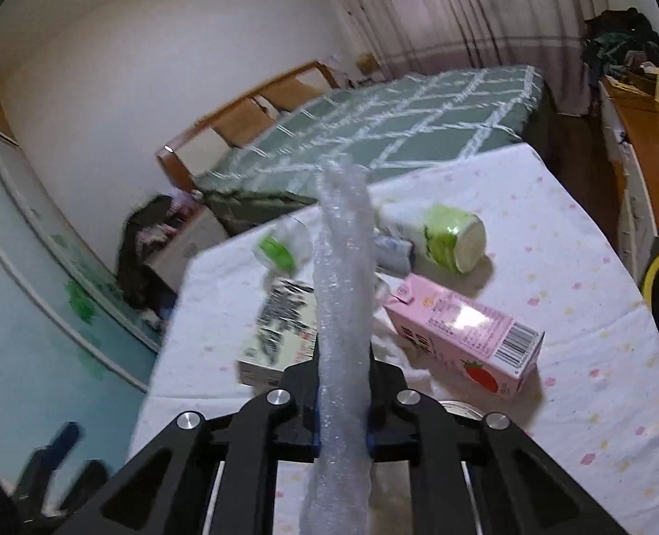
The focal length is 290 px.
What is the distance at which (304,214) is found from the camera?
45.1 centimetres

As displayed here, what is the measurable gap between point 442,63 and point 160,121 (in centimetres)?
268.6

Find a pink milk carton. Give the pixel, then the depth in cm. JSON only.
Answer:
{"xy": [465, 334], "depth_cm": 16.9}

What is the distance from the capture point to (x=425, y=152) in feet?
2.77

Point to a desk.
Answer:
(648,118)

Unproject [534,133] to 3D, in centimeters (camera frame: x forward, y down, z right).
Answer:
(89.2, -57.4, 86.0)

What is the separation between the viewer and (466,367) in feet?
0.57

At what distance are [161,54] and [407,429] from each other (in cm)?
277.2

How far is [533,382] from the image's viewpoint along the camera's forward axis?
0.16 meters

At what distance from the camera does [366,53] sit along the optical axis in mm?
2685

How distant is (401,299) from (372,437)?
0.16 metres

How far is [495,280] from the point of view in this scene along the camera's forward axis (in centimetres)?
24.0

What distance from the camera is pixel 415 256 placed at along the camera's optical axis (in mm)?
298

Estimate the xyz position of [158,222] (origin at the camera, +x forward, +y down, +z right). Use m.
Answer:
(1.677, -0.305, -1.154)

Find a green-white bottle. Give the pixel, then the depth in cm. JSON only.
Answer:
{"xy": [442, 239], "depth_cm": 24.5}

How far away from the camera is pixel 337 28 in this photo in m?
2.53

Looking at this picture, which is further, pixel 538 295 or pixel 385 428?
pixel 538 295

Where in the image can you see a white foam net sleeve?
(342, 329)

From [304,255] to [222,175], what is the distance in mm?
1737

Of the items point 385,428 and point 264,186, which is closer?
point 385,428

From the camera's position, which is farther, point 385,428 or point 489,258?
point 489,258
